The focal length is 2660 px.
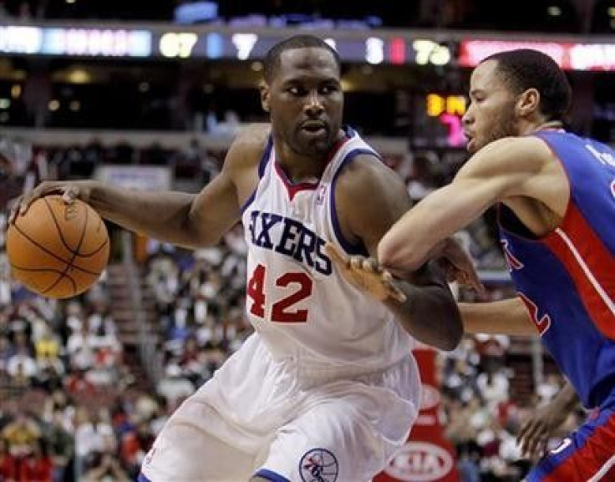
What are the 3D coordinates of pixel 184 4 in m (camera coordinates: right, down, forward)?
(-2.41, -4.62, 51.91)

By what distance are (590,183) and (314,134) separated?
173cm

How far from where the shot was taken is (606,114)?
53031 millimetres

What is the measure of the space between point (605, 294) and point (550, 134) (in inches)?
21.0

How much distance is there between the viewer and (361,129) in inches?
2096

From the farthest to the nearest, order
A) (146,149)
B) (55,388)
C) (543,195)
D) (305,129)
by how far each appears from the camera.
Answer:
(146,149) → (55,388) → (305,129) → (543,195)

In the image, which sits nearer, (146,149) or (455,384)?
(455,384)

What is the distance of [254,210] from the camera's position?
9.33 meters

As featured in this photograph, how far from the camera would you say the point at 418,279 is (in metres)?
8.23

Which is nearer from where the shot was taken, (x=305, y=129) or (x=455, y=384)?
(x=305, y=129)

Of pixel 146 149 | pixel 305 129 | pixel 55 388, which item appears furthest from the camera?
pixel 146 149

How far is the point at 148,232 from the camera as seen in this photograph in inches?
410

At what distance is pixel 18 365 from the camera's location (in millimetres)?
29047

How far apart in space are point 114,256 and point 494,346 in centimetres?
860

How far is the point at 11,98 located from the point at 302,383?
4455 cm

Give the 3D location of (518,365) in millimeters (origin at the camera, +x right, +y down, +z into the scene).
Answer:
(2863, 1690, 36031)

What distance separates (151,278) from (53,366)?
870cm

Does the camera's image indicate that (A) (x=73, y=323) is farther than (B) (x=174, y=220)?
Yes

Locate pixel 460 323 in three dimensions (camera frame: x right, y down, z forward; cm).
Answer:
(48, 26, 829)

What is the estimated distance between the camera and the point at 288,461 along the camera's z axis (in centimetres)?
851

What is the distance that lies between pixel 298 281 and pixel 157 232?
59.4 inches

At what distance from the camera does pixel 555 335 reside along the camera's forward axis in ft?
25.5

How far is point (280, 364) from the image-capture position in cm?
936
